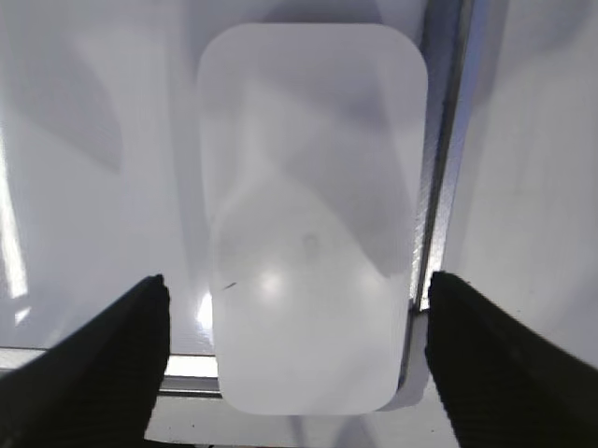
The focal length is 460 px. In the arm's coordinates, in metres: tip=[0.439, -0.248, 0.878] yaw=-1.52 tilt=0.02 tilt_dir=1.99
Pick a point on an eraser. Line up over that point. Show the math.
Eraser: at (313, 215)
Spot straight below the gripper: (296, 271)
Offset right in the picture ≈ 0.005 m
Offset up in the picture ≈ 0.018 m
Picture right, in the arm's axes = (cos(yaw), sin(yaw)) = (cos(-1.52), sin(-1.52)) = (0.051, -0.999)
Picture up, in the arm's axes = (-sin(yaw), cos(yaw)) = (0.999, 0.051)
Move = offset right * picture right + offset up * picture up = 0.005 * (0.051, -0.999) + 0.018 * (0.999, 0.051) = (0.018, -0.004) m
Goal = tip + move = (0.439, -0.248) + (0.018, -0.004) = (0.457, -0.252) m
Length of the move = sqrt(0.018^2 + (-0.004)^2) = 0.018 m
Lined up to begin with (within 0.02 m)? 0.018 < 0.02, so yes
